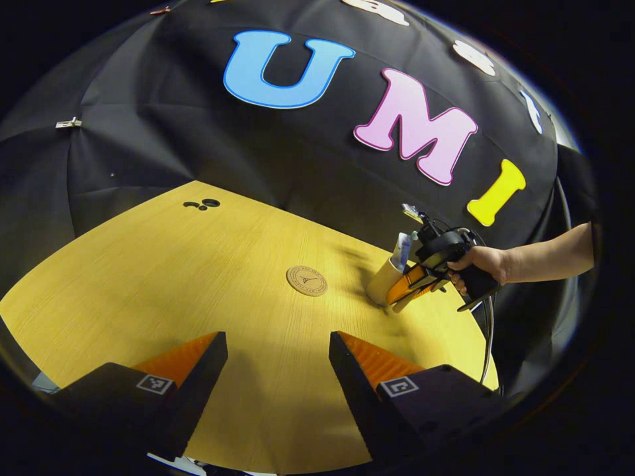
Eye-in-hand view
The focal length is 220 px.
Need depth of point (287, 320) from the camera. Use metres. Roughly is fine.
0.30 metres, roughly.
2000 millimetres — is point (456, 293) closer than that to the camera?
yes
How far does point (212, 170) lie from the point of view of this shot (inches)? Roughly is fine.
Somewhere near 22 inches.
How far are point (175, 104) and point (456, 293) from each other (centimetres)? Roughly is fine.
It's about 126 centimetres.
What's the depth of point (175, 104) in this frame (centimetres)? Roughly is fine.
About 38 centimetres from the camera.
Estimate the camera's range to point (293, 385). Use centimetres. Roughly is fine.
20 centimetres or so.
